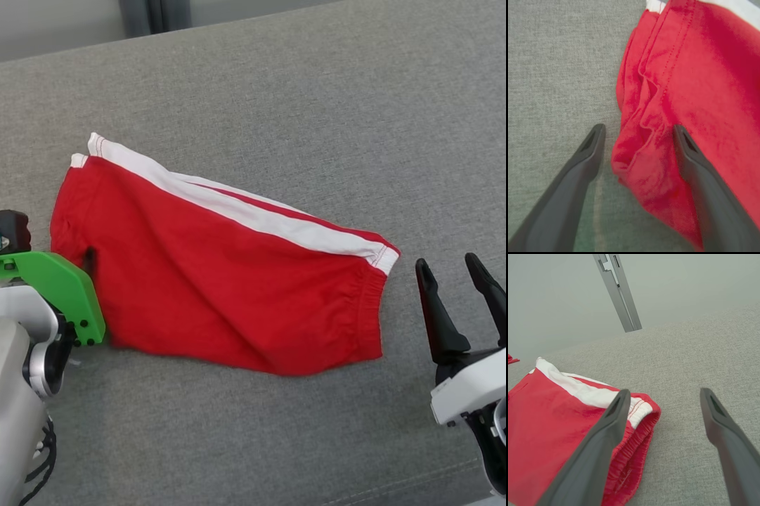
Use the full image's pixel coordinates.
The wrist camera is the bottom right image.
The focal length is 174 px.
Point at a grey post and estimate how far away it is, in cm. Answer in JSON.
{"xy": [617, 292], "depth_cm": 62.3}
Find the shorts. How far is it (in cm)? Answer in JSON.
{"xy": [538, 423], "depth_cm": 20.9}
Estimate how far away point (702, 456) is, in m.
0.16
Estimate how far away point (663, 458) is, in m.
0.17
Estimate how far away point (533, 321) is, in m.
0.68
